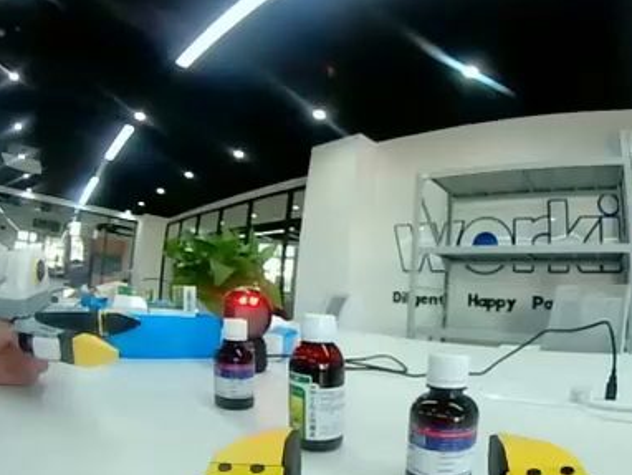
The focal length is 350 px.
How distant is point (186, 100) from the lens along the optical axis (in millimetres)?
3591

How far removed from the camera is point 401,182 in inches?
126.46

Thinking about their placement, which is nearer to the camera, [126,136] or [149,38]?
[149,38]

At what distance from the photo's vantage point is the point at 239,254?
3.130 feet

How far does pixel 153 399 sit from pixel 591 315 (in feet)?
6.23

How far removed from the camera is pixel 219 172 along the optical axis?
17.644ft

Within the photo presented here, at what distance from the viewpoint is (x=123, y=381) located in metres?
0.39

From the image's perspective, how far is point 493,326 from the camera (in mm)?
2331

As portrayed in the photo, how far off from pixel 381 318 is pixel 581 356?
2381 mm

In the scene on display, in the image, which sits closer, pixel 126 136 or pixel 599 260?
pixel 599 260

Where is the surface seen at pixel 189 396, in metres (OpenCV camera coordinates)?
(-0.164, 0.183, 0.378)

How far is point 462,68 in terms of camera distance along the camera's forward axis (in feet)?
8.26

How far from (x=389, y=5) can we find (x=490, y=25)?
76.2 centimetres

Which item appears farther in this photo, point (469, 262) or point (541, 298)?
point (469, 262)

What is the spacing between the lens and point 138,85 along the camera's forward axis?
327.1 centimetres

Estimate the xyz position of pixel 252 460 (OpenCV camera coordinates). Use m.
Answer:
(-0.021, 0.060, 0.083)

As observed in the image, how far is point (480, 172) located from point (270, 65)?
2.11 meters

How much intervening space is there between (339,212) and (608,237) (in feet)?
7.84

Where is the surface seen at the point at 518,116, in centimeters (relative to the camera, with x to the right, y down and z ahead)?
(172.1, -113.1, 261.1)

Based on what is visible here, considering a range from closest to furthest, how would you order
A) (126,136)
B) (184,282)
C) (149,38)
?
(184,282), (149,38), (126,136)

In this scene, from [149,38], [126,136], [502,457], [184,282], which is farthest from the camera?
[126,136]

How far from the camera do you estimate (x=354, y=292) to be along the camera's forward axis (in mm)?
3180

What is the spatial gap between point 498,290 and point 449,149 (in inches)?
53.59
